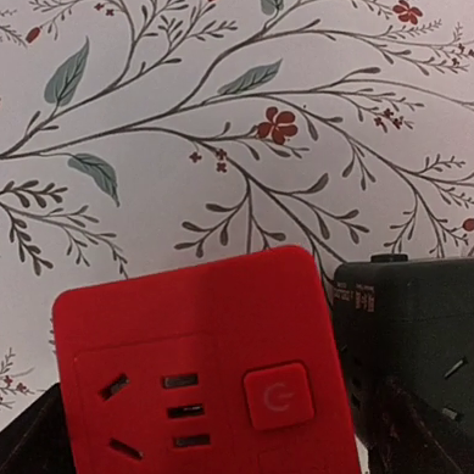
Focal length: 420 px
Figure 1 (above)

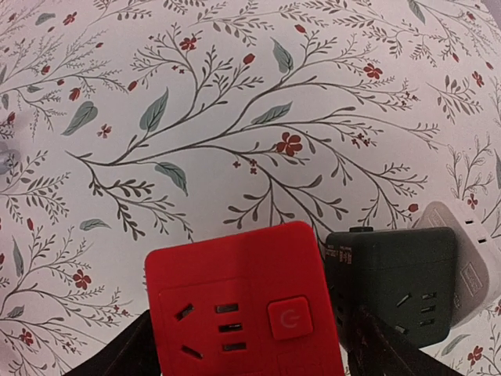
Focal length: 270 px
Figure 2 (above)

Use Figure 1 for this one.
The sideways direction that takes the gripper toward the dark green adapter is right.
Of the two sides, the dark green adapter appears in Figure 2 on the right.
